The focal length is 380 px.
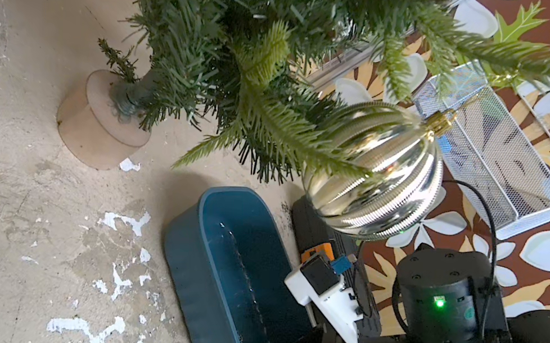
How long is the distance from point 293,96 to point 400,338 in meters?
0.260

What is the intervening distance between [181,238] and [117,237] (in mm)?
64

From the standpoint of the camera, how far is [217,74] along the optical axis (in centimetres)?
22.9

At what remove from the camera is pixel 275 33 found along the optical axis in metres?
0.181

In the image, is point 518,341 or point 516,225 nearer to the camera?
point 518,341

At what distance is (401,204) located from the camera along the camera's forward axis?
215 millimetres

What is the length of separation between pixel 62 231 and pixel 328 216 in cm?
21.4

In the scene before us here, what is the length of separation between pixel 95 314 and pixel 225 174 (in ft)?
1.033

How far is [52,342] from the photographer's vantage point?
0.786ft

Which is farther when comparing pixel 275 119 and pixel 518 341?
pixel 518 341

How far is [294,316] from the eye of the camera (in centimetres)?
46.7

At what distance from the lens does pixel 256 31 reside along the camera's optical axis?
0.216m

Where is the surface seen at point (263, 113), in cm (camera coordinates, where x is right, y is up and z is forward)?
(-0.8, 3.0, 21.7)

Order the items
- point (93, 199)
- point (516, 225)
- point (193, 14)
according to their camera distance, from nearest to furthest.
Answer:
point (193, 14)
point (93, 199)
point (516, 225)

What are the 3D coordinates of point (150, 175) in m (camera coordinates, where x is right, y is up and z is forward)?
(-0.143, -0.004, 0.415)

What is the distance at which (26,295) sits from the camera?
237 millimetres

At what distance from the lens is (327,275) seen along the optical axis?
0.377 meters

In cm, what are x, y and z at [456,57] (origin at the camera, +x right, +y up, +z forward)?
(9.5, 5.6, 23.2)

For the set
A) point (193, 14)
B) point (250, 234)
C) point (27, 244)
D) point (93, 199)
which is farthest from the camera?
point (250, 234)

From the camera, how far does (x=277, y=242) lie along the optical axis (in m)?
0.507

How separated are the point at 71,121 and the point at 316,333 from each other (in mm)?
324

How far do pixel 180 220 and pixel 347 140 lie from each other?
0.215 m

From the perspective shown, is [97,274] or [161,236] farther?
[161,236]
